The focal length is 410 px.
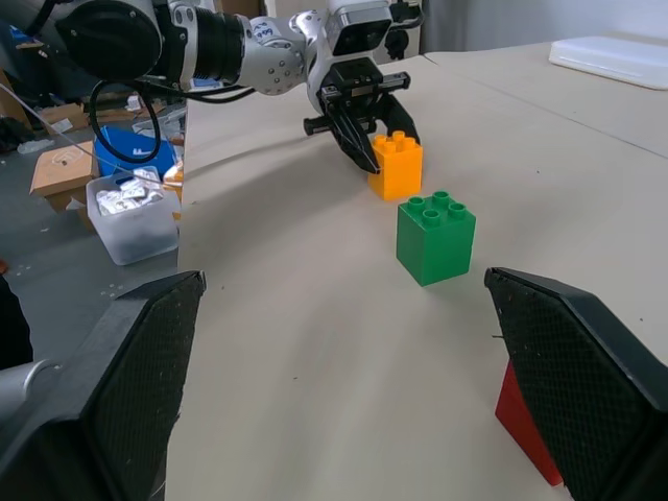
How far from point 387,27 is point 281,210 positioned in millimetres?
161

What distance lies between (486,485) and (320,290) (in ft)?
0.41

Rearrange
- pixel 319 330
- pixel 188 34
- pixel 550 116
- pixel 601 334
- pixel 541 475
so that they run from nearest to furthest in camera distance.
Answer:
pixel 601 334 < pixel 541 475 < pixel 319 330 < pixel 188 34 < pixel 550 116

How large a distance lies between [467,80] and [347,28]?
0.33 metres

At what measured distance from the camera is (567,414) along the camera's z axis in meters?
0.07

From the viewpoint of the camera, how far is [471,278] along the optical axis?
0.23 m

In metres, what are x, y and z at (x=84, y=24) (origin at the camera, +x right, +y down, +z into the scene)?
(-0.158, -0.146, 0.267)

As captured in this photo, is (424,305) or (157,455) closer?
(157,455)

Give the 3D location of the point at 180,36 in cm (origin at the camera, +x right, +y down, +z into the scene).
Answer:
(-11.4, -16.6, 32.0)

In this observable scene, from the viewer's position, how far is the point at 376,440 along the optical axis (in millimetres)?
161

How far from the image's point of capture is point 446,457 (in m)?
0.15

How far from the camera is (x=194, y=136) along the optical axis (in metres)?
0.47

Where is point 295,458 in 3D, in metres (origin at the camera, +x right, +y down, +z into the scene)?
(-0.012, 0.081, 0.158)

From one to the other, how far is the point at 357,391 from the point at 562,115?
15.72 inches

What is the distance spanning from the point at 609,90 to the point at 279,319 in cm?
50.7

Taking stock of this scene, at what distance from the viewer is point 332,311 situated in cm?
22.3

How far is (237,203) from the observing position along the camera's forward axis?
0.33 m

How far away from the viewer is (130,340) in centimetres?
6.6

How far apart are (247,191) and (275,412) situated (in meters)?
0.21

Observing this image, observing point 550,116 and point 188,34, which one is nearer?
point 188,34

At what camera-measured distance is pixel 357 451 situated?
0.519ft

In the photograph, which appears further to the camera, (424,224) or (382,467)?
(424,224)

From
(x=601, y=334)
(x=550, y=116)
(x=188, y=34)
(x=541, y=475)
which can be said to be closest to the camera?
(x=601, y=334)
